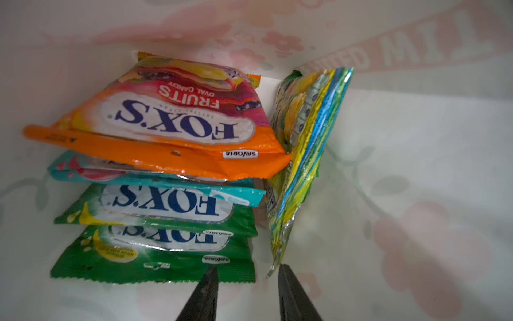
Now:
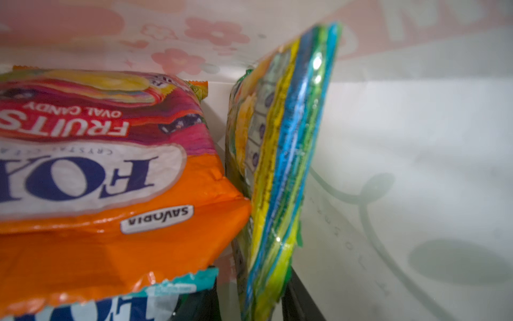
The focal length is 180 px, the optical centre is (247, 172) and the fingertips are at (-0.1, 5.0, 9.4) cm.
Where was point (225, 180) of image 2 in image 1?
[277, 142]
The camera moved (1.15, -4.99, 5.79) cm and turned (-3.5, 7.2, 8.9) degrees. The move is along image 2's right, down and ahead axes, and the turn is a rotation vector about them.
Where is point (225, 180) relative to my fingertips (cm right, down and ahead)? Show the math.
Same point in image 1: (277, 142)
Lens distortion: small, but non-square pixels can throw off triangulation
Estimated depth ≈ 9.6 cm
Right of the camera = (x − centre x) × depth / focal length = (225 − 247) × 9.6 / 180 = -1.2 cm
Down from the camera = (y − centre y) × depth / focal length = (180 − 172) × 9.6 / 180 = 0.4 cm
Offset = (right, down, depth) − fingertips = (-1.2, 0.4, 9.6) − (-0.1, 5.0, 9.4) = (-1.1, -4.6, 0.2) cm
Between the fingers? no
